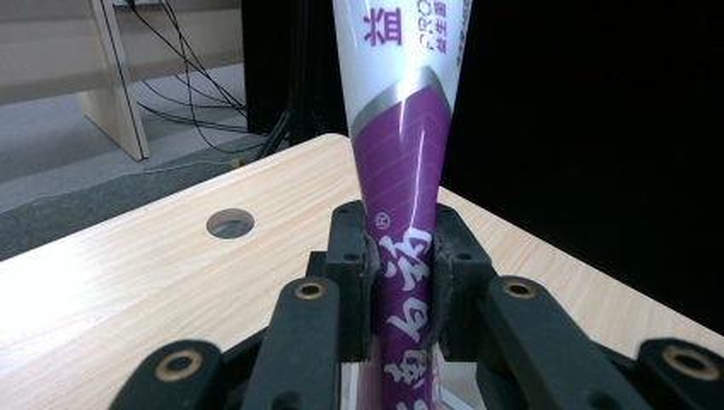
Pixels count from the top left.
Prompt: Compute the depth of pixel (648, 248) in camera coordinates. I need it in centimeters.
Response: About 76.2 centimeters.

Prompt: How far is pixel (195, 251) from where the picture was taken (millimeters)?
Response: It's about 361 millimeters away.

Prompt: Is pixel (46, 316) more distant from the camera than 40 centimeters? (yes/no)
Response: No.

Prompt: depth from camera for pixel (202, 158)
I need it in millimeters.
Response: Roughly 1544 millimeters.

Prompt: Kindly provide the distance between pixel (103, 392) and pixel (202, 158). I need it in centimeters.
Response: Approximately 141.8 centimeters.

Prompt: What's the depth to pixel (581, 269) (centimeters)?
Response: It's about 40.7 centimeters away.

